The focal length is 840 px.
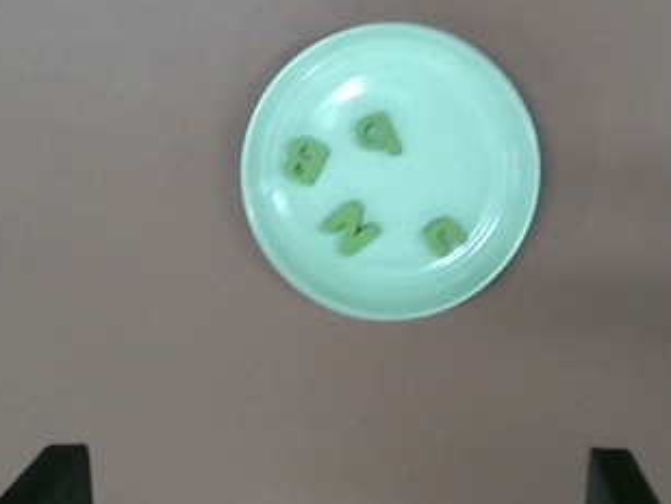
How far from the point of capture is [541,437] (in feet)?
2.027

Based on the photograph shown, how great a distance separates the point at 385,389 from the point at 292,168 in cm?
17.5

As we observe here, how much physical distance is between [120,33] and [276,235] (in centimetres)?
17.7

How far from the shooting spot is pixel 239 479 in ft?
2.120

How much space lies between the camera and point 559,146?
57.1 centimetres

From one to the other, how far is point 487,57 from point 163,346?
311mm

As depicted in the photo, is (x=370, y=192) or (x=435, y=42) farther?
(x=370, y=192)

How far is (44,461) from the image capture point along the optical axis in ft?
0.489

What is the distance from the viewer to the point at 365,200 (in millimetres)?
587

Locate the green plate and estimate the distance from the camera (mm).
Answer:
[448, 105], 568 mm

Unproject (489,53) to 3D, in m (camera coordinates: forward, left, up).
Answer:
(0.562, -0.106, 0.136)

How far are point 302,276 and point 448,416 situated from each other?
15.0 cm

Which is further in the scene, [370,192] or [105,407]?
[105,407]

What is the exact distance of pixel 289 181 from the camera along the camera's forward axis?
1.925 feet

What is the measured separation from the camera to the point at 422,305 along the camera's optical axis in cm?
58.2

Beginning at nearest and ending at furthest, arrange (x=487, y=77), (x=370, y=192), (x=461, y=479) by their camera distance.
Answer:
(x=487, y=77)
(x=370, y=192)
(x=461, y=479)

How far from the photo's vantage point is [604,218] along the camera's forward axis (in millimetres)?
579

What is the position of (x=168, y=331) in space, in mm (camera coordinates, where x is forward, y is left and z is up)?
(626, 120, -56)
